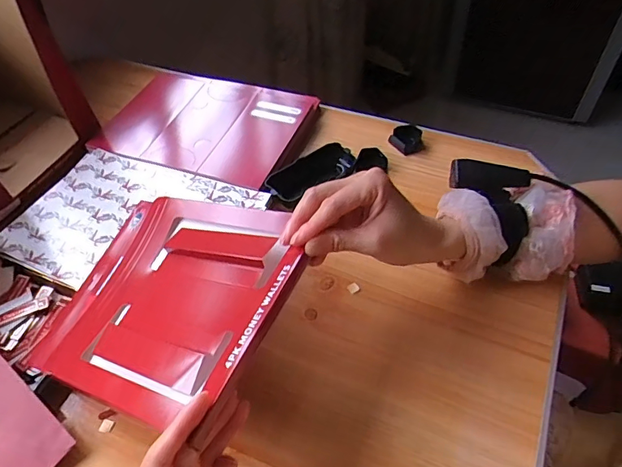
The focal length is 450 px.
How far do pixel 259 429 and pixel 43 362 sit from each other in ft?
0.667

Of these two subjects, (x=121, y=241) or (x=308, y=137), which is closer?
(x=121, y=241)

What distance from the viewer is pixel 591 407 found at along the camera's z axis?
2.322 ft

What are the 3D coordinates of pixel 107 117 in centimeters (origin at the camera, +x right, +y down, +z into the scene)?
(-31.6, -18.0, 69.6)

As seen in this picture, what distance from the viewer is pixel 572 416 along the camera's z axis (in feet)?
1.583

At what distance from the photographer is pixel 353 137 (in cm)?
60.5

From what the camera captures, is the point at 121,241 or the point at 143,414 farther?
the point at 121,241

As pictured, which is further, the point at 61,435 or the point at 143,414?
the point at 61,435

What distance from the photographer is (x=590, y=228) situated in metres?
0.431

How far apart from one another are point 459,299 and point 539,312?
2.92 inches

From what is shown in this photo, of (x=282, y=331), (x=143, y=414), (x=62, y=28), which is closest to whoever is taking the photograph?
(x=143, y=414)

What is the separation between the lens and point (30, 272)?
47.9 centimetres

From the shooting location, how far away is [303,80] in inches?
58.07

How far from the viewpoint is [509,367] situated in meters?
0.397

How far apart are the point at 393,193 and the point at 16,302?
15.55 inches

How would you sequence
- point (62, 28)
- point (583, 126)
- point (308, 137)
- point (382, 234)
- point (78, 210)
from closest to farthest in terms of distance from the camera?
point (382, 234) < point (78, 210) < point (308, 137) < point (62, 28) < point (583, 126)

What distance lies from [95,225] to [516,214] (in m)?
0.440

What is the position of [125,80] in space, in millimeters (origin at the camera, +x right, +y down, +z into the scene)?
(-306, -253, 740)

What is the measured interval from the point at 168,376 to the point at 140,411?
0.029 metres

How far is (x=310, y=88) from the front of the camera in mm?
1530

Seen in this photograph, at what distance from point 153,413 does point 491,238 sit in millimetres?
303

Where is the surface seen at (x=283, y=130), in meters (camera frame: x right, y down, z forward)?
(-0.038, -0.140, 0.610)

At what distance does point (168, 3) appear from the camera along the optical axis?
4.482 ft
